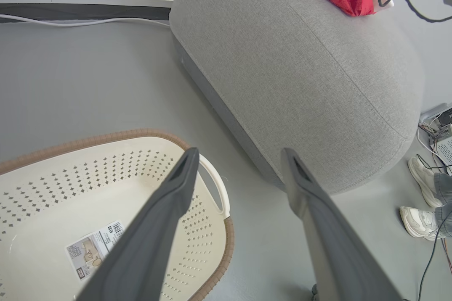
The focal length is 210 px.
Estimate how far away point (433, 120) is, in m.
1.495
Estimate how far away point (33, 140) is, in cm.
33.1
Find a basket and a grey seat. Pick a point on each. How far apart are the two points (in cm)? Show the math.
Basket: pixel (89, 143), depth ≈ 23.7 cm
Grey seat: pixel (308, 83), depth ≈ 32.7 cm
Difference across the image ≈ 30.2 cm
Depth difference = 32.7 - 23.7 = 9.0 cm
Straight-line distance = sqrt(difference across the image^2 + depth difference^2) = sqrt(30.2^2 + 9.0^2) = 31.5 cm
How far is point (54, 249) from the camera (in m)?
0.289
